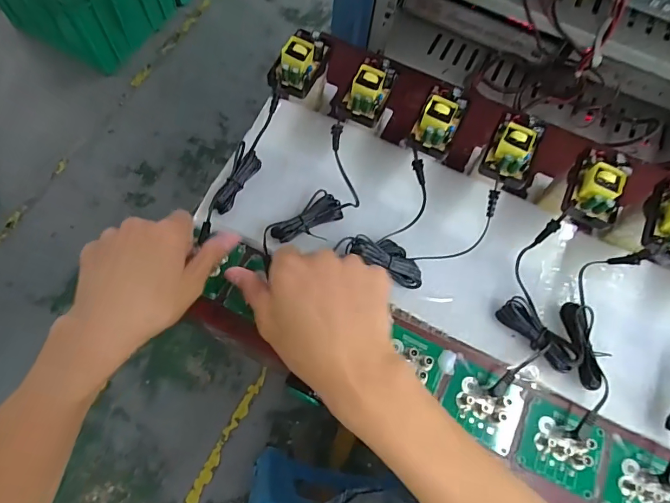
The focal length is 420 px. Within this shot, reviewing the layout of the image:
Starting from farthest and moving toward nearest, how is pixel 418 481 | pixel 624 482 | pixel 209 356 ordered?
pixel 209 356, pixel 624 482, pixel 418 481

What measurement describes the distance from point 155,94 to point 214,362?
3.546ft

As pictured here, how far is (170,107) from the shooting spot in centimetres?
164.0

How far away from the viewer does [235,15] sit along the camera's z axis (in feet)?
5.52

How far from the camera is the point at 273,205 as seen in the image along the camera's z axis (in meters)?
0.45

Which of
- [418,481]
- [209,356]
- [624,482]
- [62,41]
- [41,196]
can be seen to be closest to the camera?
[418,481]

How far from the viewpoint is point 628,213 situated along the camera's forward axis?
44.1 centimetres

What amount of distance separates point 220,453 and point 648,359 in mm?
936

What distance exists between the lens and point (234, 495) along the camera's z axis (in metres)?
1.00

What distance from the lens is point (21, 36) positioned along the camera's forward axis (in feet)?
4.87

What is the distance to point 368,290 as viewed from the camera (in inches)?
12.22

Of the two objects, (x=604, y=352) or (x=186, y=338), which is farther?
(x=186, y=338)

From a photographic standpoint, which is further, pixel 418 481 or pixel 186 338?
pixel 186 338

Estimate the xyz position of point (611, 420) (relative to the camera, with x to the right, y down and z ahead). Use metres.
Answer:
(0.247, 0.152, 0.396)

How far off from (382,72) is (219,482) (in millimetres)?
999

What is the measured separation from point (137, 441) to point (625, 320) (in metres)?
1.06

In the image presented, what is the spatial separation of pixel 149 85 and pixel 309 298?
1566 mm

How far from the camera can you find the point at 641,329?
1.404 feet

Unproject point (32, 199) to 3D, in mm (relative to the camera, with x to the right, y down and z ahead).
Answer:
(-932, -159, 1237)

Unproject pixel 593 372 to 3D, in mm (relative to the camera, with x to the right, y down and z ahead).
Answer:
(228, 107, 390)

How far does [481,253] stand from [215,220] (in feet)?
0.89

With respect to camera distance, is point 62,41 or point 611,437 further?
point 62,41

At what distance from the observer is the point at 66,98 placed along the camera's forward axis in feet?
4.83
